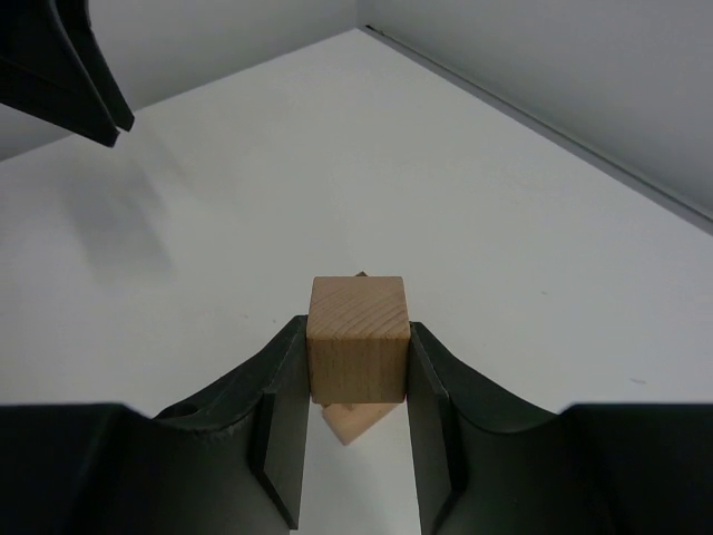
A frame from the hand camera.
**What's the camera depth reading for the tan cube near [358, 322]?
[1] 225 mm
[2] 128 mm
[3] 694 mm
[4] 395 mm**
2

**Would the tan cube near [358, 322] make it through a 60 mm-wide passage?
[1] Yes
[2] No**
1

